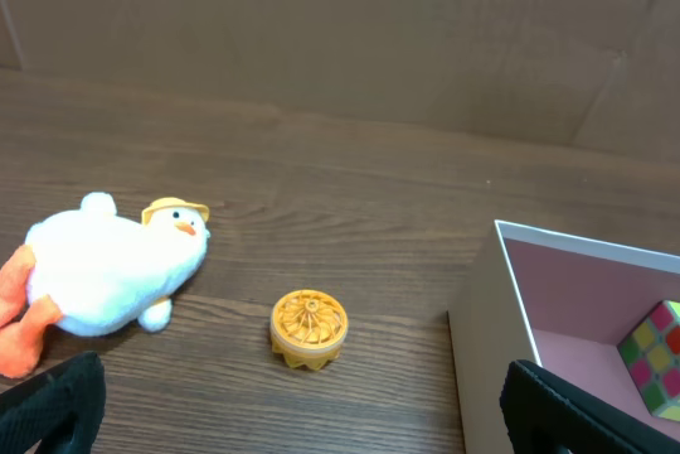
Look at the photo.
Right now, the box seen at (561, 290) is 0.268 m from the gripper tips.
In the photo, the colour cube is found to the right of the gripper.
Seen from the wrist camera, the yellow disc is offset from the fingertips by 0.002 m to the right.
Relative to the camera, the colour cube sits at a depth of 0.270 m.
Measured sideways from the fingers, the position of the duck is 0.120 m to the left.
